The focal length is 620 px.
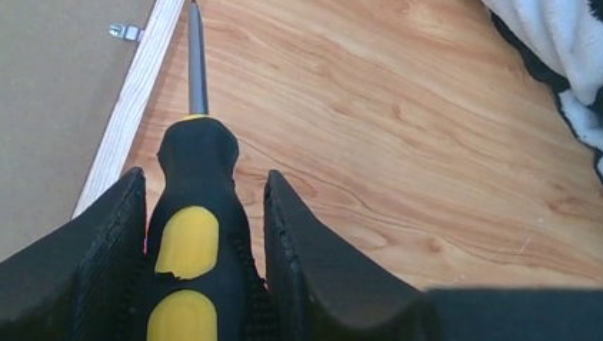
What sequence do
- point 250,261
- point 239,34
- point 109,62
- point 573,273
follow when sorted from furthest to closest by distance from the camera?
point 573,273, point 239,34, point 109,62, point 250,261

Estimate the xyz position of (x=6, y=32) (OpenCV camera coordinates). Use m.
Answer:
(-0.150, -0.070, 0.292)

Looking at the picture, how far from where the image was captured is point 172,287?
0.346ft

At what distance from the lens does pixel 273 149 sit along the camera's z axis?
1.154ft

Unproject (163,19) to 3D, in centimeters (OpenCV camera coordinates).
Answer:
(-7.5, -8.2, 32.0)

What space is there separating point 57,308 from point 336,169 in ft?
0.978

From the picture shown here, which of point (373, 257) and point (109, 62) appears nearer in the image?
point (109, 62)

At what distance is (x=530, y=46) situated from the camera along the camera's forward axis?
0.405 metres

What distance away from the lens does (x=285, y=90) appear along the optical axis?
0.361 m

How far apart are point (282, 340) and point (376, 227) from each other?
281 millimetres

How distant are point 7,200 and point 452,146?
0.264 metres

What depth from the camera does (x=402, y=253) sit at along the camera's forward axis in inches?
14.70

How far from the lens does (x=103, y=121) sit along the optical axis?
1.000ft

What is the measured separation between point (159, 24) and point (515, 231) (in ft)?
0.834

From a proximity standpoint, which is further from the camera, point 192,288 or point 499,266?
point 499,266

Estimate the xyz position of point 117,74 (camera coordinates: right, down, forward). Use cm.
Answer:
(-9.7, -5.0, 31.2)

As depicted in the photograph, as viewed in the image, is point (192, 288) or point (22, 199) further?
point (22, 199)

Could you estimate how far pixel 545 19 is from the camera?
365 millimetres

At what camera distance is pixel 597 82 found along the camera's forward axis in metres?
0.379

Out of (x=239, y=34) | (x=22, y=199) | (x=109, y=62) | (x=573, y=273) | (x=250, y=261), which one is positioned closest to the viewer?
(x=250, y=261)

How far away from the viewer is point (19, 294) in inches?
2.99

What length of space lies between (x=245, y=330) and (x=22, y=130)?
0.228 metres

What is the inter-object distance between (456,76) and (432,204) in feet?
0.292
